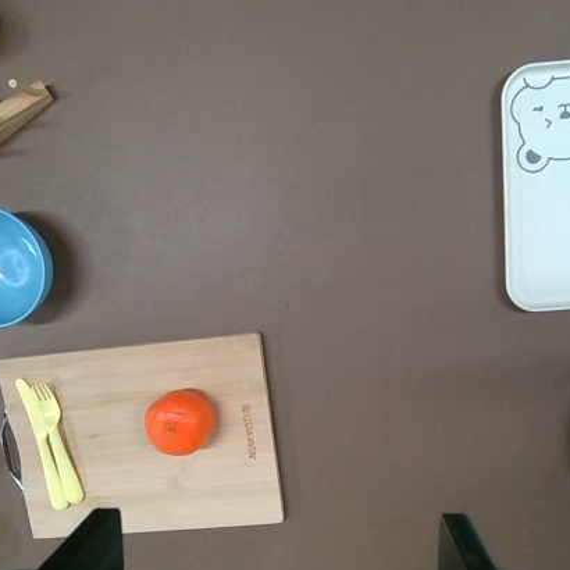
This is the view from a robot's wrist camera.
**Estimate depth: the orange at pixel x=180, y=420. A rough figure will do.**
59 cm

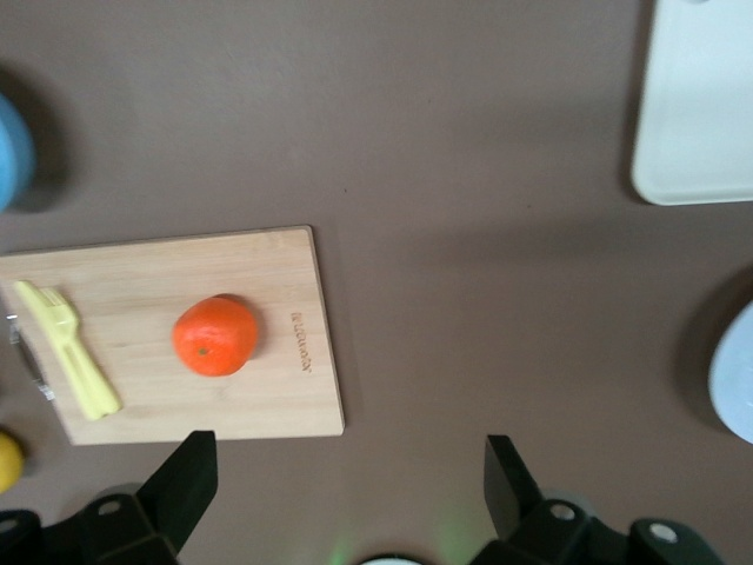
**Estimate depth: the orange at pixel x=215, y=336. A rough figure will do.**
41 cm

